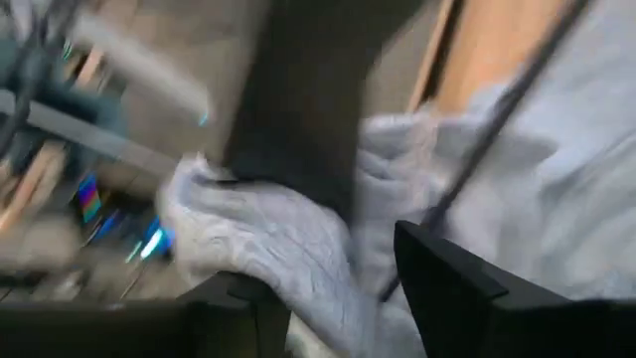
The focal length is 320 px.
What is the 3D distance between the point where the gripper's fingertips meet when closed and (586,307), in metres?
0.07

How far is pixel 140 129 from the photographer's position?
9.718 feet

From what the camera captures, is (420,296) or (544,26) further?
(544,26)

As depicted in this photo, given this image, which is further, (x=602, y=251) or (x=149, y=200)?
(x=149, y=200)

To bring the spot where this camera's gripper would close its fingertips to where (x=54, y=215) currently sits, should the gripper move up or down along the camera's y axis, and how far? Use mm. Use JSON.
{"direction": "down", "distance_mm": 189}

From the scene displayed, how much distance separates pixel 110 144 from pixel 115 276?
1.06m

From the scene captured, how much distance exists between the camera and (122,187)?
2.09 metres

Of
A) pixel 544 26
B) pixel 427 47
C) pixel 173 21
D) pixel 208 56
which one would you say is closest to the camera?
pixel 544 26

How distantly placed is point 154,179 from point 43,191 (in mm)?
693

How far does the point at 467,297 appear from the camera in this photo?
0.212ft

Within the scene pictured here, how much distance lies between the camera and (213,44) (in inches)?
102.57

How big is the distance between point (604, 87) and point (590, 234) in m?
0.17

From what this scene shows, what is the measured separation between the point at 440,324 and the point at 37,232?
9.015 ft

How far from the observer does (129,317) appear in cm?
3.5

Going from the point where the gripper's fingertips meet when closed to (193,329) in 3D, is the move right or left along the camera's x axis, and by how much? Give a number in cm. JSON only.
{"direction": "left", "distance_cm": 2.5}

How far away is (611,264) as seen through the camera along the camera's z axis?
30.5 centimetres

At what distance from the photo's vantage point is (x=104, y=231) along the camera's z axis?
5.784 ft

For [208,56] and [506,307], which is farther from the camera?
[208,56]

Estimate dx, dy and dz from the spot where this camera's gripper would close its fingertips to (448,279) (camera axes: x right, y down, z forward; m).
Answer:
(0.019, 0.003, -0.038)

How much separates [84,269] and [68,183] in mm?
860

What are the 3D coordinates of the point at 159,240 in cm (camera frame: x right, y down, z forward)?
(-102.7, 37.1, 204.4)

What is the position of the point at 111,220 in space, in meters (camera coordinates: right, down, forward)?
(-1.160, 0.213, 1.776)

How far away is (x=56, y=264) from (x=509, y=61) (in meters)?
2.93

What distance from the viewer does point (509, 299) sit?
5.8cm

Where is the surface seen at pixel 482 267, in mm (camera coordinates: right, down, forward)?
(36, 19, 72)

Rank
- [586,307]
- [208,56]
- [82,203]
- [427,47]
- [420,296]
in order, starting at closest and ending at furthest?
[586,307] < [420,296] < [427,47] < [82,203] < [208,56]

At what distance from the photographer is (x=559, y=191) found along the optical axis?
1.119 ft
